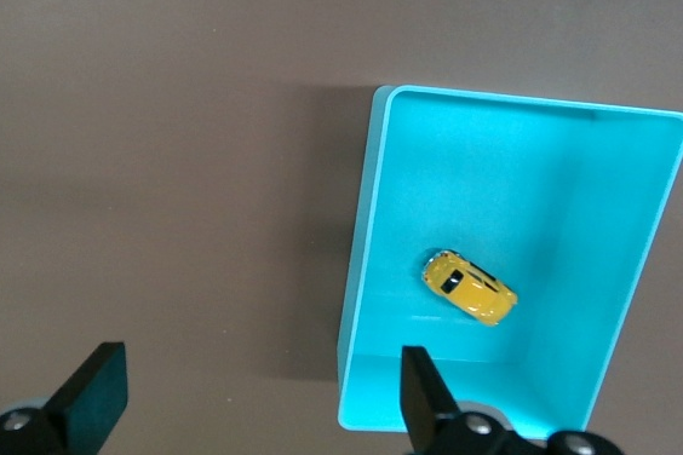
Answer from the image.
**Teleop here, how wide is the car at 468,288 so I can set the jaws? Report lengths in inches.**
1.7 inches

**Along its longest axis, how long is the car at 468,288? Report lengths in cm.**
10.0 centimeters

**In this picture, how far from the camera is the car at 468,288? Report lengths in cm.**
47.5 centimeters

